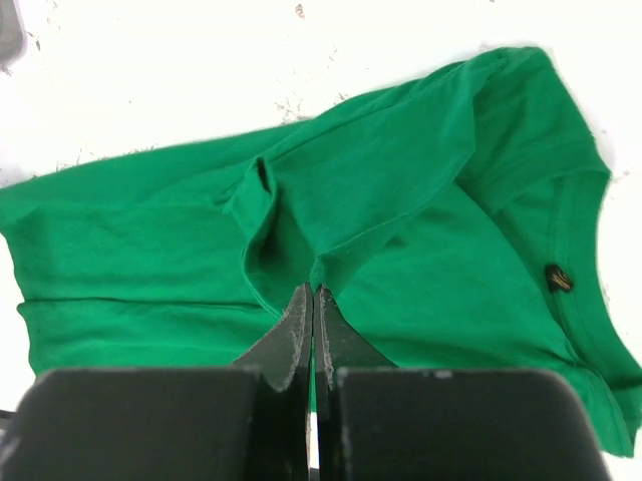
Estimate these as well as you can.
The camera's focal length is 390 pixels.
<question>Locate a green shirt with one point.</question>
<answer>(401,200)</answer>
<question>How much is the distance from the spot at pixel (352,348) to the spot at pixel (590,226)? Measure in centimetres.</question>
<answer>22.1</answer>
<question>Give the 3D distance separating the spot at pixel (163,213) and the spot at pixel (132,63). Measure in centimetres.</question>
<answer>14.0</answer>
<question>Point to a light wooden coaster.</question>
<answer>no light wooden coaster in view</answer>
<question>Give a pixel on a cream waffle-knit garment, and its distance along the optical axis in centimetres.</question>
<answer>no cream waffle-knit garment in this image</answer>
